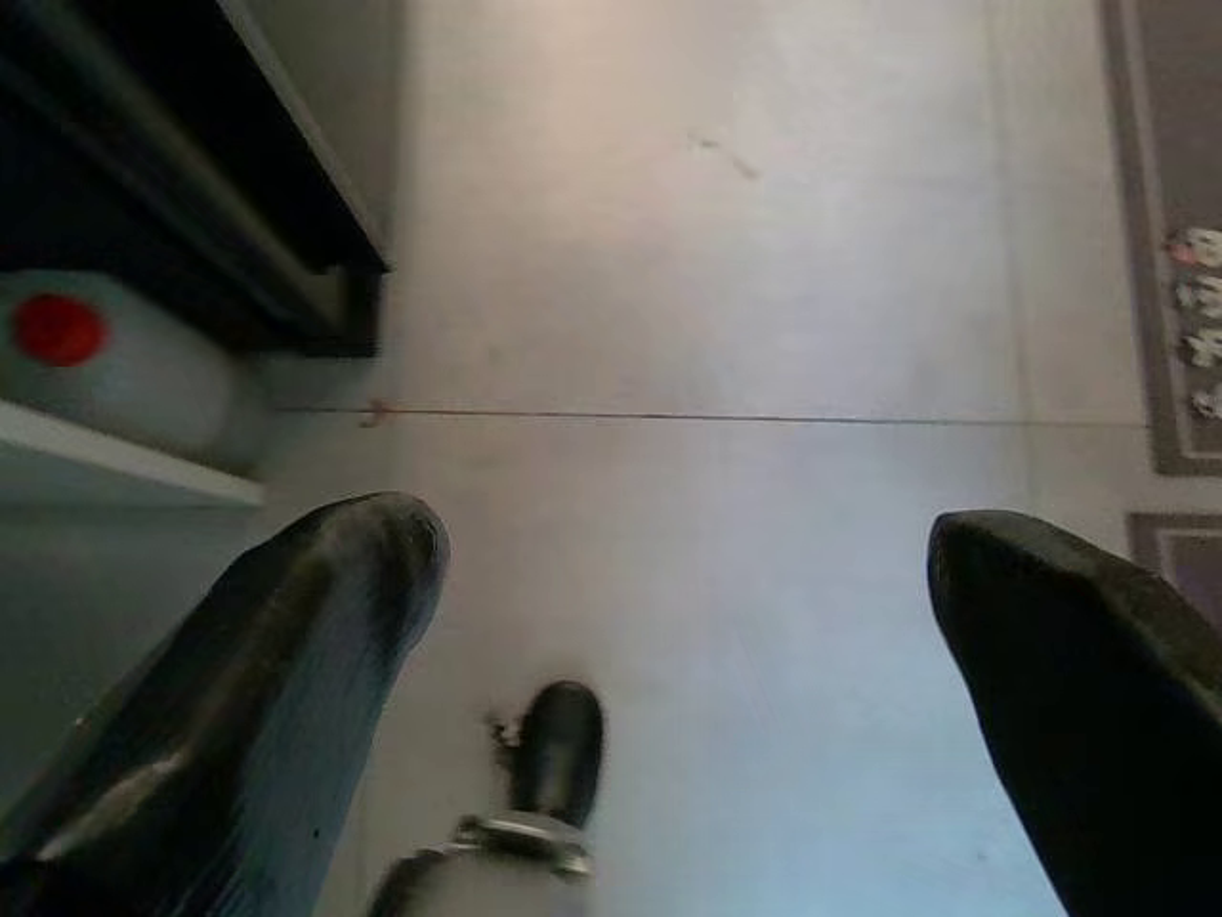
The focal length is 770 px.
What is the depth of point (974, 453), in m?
0.664
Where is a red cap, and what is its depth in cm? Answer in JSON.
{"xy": [62, 329], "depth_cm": 44.1}
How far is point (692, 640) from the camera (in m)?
0.634
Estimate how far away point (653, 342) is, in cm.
67.4
